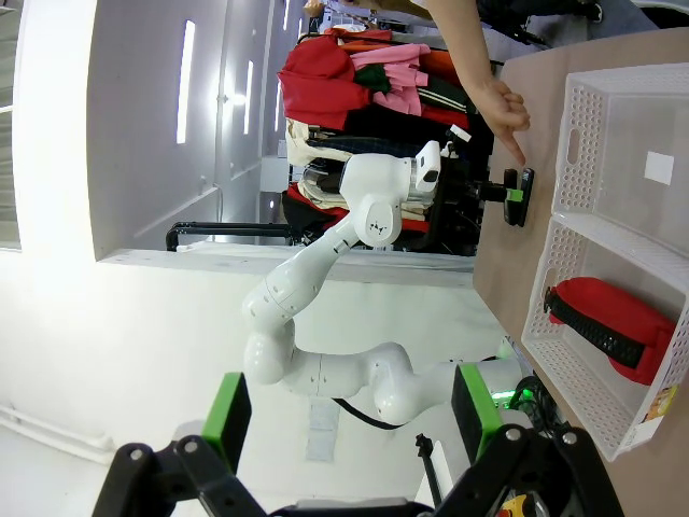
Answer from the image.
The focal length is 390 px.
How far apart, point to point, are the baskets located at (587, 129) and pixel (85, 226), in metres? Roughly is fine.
2.23 metres.
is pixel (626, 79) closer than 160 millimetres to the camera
No.
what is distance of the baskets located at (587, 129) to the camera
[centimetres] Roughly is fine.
46 centimetres.
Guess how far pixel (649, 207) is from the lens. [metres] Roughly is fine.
0.38 metres.
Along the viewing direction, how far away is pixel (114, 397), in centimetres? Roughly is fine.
219 centimetres.
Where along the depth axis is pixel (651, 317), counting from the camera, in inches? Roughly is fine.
13 inches.
